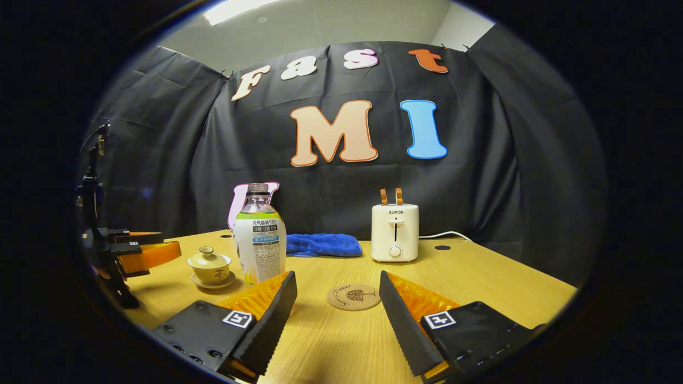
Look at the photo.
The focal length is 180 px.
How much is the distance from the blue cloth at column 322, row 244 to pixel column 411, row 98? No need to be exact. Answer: 0.61 m
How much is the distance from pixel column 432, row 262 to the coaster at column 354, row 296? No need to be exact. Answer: 0.19 m
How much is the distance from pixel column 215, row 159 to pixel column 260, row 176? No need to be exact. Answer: 0.33 m
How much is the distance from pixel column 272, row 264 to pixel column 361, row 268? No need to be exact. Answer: 0.21 m
